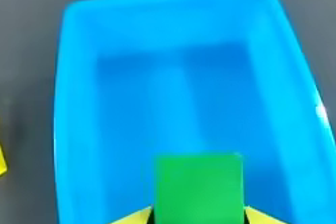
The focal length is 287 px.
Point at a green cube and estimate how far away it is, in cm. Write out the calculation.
Location: (197, 196)
Edge pixels: (155, 197), (243, 195)
Size in pixels = sqrt((243 - 155)**2 + (197 - 195)**2) = 88 px
True size ~ 3.6 cm
Depth = focal length * true size / size in pixels = 287 * 3.6 / 88 = 11.7 cm
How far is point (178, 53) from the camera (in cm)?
26.3
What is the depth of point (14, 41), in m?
0.259
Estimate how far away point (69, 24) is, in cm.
18.9
